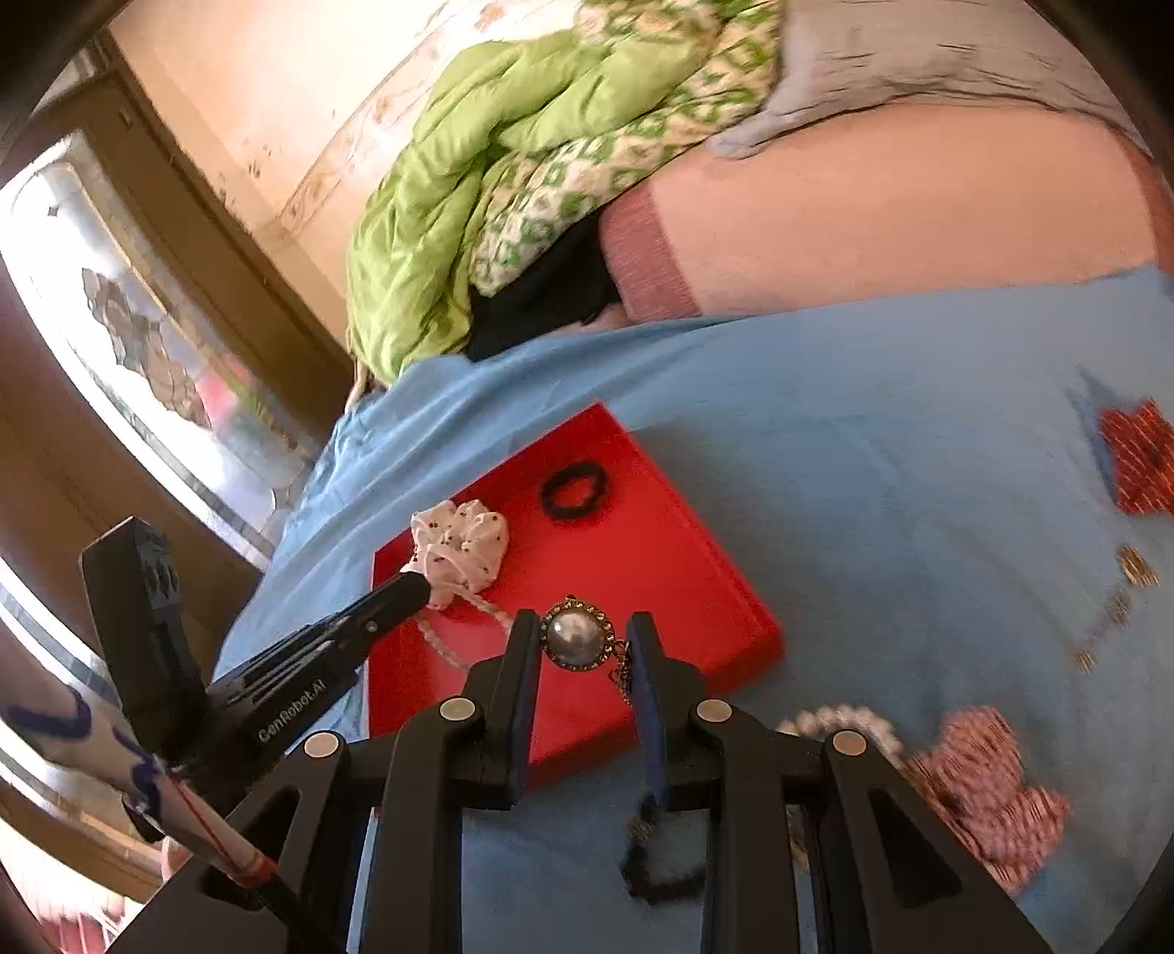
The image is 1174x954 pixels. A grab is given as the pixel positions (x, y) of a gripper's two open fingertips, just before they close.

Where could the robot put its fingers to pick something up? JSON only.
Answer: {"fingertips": [[536, 525], [617, 465]]}

